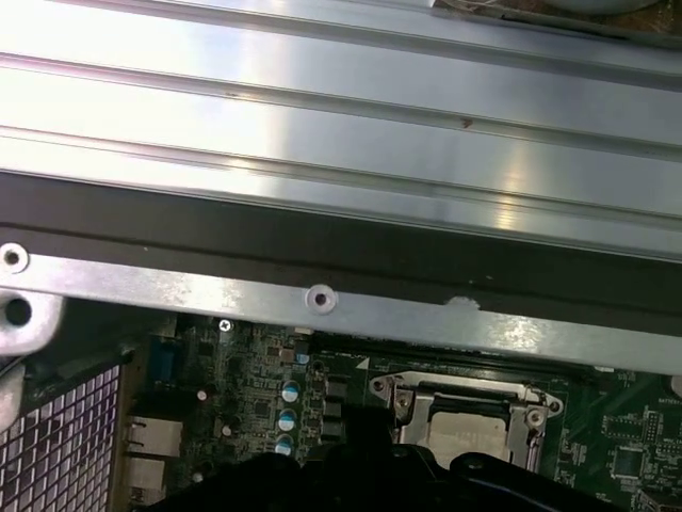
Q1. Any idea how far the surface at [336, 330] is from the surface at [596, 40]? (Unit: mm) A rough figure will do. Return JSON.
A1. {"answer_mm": 269}

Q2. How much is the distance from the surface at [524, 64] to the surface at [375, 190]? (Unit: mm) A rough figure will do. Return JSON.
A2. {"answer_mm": 113}

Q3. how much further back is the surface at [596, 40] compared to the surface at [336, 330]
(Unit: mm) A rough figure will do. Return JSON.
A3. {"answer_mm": 174}

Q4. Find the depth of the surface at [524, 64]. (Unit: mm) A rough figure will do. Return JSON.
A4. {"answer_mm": 243}

